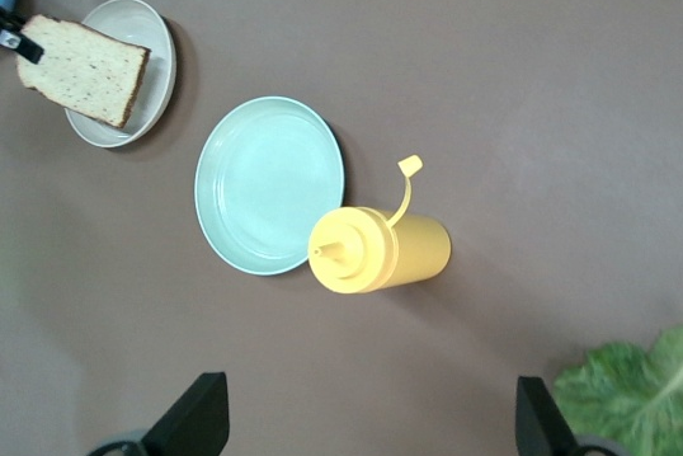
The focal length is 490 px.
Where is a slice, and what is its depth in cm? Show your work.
Position in the image: (89, 73)
Endpoints: (63, 105), (92, 29)
Span in the image = √((92 − 63)² + (105 − 29)²) = 81 px
Physical span ≈ 10.1 cm
Distance from the camera = focal length × physical span ÷ span in the image = 490 × 10.1 ÷ 81 = 61.1 cm
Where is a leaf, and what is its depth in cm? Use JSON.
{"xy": [630, 396], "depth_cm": 40.8}
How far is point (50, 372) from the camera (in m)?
0.68
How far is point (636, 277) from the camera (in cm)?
42.6
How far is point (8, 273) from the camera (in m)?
0.73
